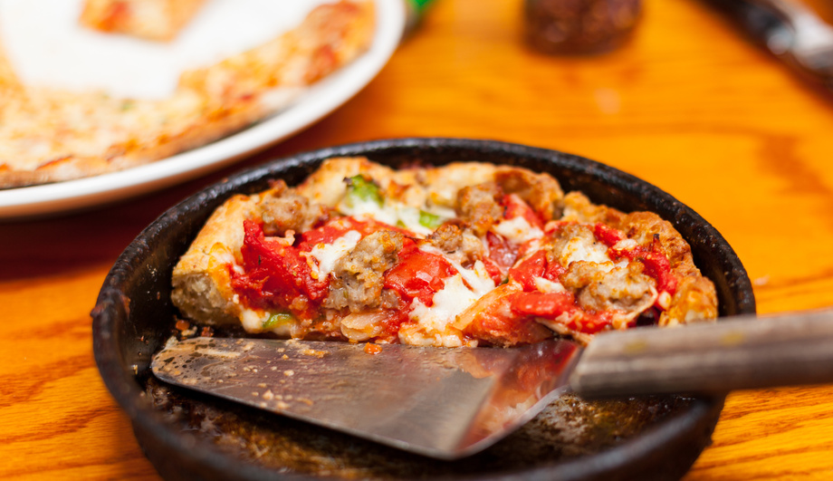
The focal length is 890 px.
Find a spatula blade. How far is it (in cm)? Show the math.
Position in the image: (379, 385)
Endpoints: (155, 370), (553, 396)
Size in the image = √((553 − 155)² + (396 − 370)²) = 399 px
True size ≈ 10.9 cm
Depth = focal length × true size ÷ size in the image = 890 × 10.9 ÷ 399 = 24.3 cm
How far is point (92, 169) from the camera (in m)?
0.34
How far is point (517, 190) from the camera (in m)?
0.30
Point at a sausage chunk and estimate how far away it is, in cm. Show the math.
Position in the image: (364, 272)
Endpoints: (338, 308), (393, 232)
Size in the image = √((393 − 338)² + (308 − 232)²) = 94 px
True size ≈ 2.8 cm
Depth = focal length × true size ÷ size in the image = 890 × 2.8 ÷ 94 = 26.5 cm
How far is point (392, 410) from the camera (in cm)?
23.4
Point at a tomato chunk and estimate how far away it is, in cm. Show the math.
Position in the image: (560, 308)
Endpoints: (512, 297), (609, 324)
Size in the image = √((609 − 512)² + (324 − 297)²) = 101 px
True size ≈ 2.9 cm
Depth = focal length × true size ÷ size in the image = 890 × 2.9 ÷ 101 = 25.6 cm
